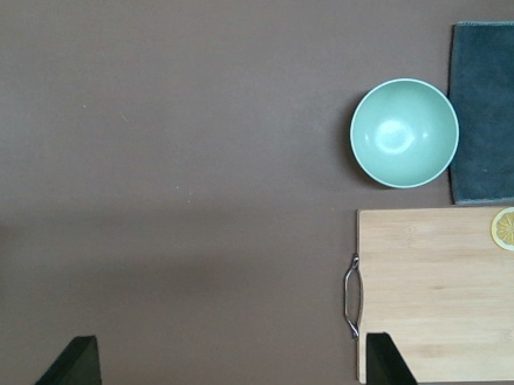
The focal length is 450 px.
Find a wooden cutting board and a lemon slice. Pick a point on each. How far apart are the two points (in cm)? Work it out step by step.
Wooden cutting board: pixel (452, 296), depth: about 60.4 cm
Lemon slice: pixel (512, 227), depth: about 59.6 cm
Gap across the image: about 12.0 cm
Depth gap = 60.4 - 59.6 = 0.8 cm
Straight-line distance = sqrt(gap across the image^2 + depth gap^2) = sqrt(12.0^2 + 0.8^2) = 12.0 cm
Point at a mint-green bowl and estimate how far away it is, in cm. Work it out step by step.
Location: (405, 126)
Opposite edges: (404, 78), (404, 187)
Span in the image = 187 - 78 = 109 px
True span: about 13.6 cm
Distance from the camera = focal length * true span / span in the image = 450 * 13.6 / 109 = 56.1 cm
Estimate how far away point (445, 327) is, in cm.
60.6
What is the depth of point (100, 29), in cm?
59.6
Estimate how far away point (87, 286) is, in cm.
61.3
